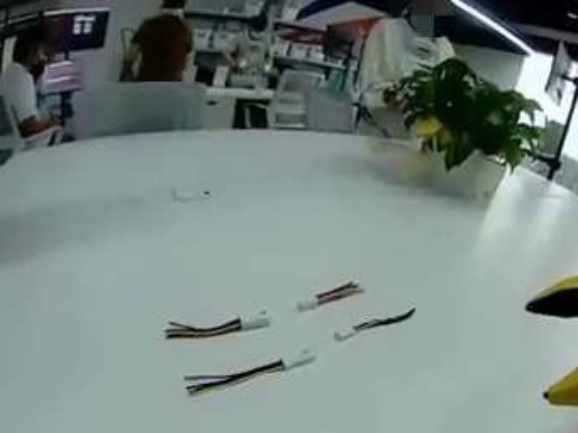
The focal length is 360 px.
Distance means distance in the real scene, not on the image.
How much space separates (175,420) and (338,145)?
1.027 meters

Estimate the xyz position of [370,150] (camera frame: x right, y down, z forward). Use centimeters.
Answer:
(25.3, -21.8, 113.0)

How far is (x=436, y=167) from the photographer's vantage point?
0.772m

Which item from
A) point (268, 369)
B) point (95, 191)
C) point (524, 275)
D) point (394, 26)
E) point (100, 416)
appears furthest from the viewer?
point (394, 26)

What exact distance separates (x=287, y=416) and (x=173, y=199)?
42.0cm

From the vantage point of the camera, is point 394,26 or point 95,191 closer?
point 95,191

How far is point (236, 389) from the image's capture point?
23.5 cm

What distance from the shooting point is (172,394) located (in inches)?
8.84

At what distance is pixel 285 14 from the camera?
5.765 m

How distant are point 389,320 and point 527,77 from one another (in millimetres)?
6424

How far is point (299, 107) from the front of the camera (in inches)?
119.99

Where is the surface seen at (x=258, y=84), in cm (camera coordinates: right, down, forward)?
(-46.6, -169.5, 440.5)

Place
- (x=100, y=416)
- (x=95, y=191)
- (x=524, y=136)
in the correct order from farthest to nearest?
(x=524, y=136), (x=95, y=191), (x=100, y=416)

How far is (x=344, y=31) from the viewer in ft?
13.152

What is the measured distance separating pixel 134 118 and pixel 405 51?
3.801 feet

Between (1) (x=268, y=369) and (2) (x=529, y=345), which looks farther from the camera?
(2) (x=529, y=345)

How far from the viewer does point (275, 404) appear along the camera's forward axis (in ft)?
0.738

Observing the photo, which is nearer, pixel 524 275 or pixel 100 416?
pixel 100 416

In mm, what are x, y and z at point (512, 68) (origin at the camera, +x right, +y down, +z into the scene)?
(3575, -2774, 4953)

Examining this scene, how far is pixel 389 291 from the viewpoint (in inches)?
14.73

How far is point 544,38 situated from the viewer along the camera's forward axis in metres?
4.251

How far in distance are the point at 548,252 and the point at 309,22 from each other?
6432 mm

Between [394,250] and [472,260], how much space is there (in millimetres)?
124
